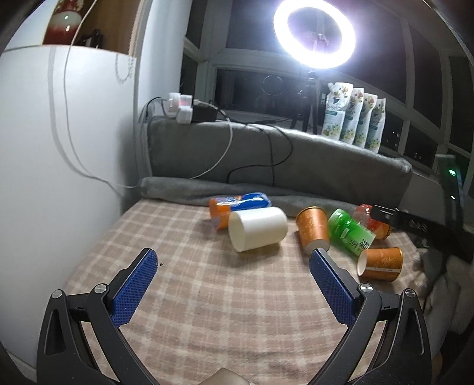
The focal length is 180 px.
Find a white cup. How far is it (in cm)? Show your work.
Position in the image: (257, 227)
Edge pixels: (254, 209), (262, 246)
Apparent size = sqrt((262 - 254)^2 + (246 - 209)^2) = 38 px
Actual size ≈ 6.8 cm
Depth = focal length * actual size / apparent size = 180 * 6.8 / 38 = 32.2 cm
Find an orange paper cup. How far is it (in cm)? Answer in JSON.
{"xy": [376, 264], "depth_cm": 24.1}
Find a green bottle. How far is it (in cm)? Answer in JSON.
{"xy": [346, 232], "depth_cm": 33.2}
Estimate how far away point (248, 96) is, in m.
1.077
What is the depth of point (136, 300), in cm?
7.3
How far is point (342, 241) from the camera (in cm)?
34.5
